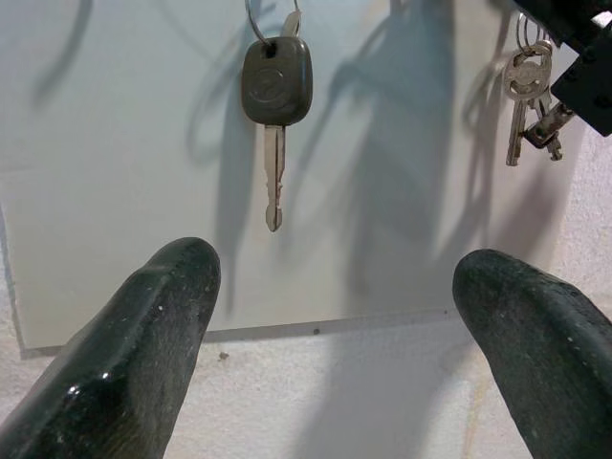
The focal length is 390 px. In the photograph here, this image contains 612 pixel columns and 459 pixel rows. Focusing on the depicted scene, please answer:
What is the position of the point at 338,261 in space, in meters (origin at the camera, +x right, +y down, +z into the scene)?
(0.015, 0.017, 0.200)

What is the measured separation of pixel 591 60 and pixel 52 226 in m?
0.216

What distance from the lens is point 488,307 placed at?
0.087m

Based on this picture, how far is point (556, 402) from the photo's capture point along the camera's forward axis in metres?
0.066

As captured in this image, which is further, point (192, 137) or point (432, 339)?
point (432, 339)

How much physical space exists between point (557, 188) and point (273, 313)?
175 mm

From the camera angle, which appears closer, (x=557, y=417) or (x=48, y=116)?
(x=557, y=417)

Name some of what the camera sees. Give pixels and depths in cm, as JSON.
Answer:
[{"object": "black key", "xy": [275, 86], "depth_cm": 15.5}]

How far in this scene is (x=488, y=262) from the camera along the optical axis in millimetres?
91

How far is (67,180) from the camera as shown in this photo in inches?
6.15

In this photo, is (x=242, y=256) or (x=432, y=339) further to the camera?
(x=432, y=339)

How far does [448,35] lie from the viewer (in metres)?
0.178

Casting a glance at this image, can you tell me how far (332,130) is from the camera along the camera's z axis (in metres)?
0.177

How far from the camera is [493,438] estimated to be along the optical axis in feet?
0.926

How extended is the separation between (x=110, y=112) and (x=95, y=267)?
0.220 feet

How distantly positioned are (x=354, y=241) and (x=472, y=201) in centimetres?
6.9

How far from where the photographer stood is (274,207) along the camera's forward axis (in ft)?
0.574

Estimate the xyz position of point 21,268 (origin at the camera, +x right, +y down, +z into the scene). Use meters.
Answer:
(-0.121, 0.016, 0.163)
